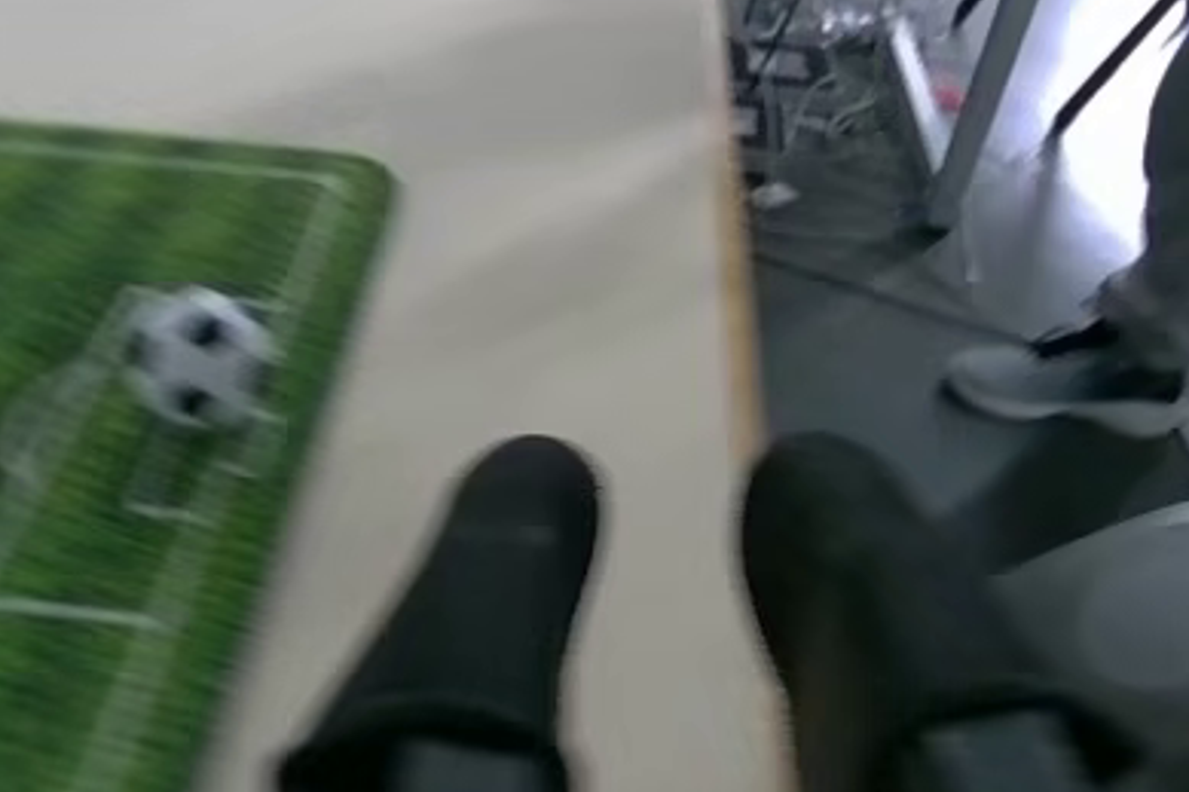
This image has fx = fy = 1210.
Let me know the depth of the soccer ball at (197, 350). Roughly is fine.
It's about 21cm away.
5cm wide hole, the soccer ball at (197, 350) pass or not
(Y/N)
Y
